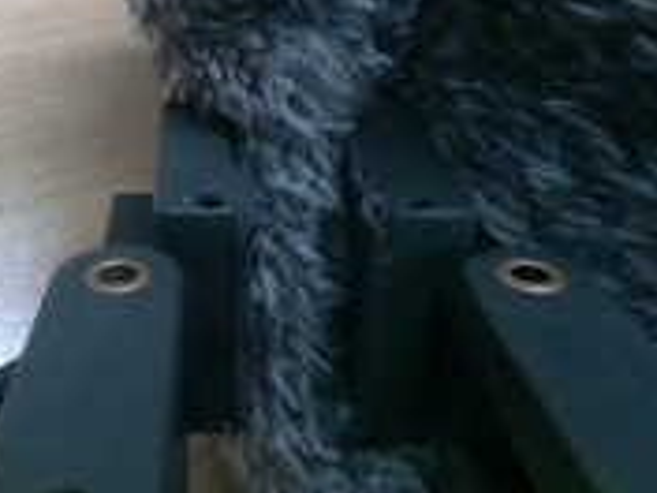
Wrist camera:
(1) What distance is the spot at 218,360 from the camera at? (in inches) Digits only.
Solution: 3.4
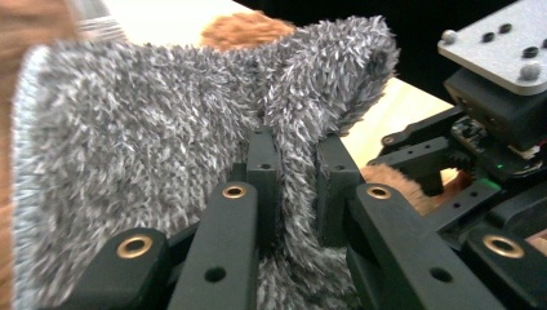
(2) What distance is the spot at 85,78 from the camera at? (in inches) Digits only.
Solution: 4.3
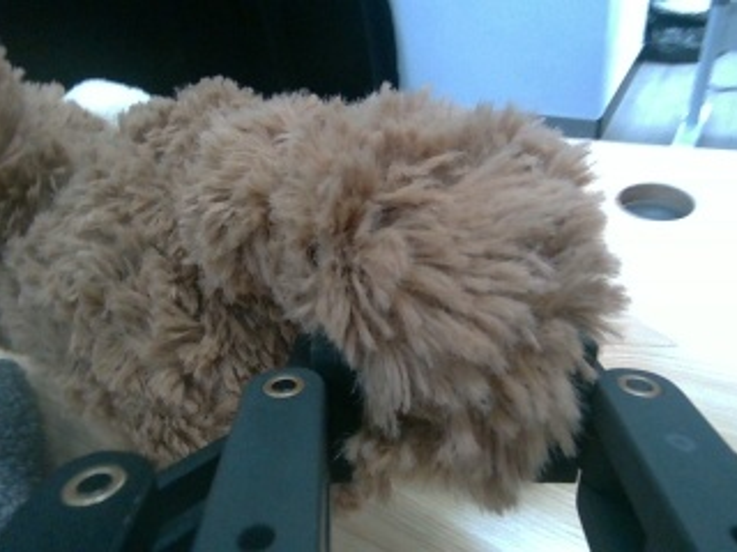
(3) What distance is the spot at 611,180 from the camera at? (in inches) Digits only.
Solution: 14.6
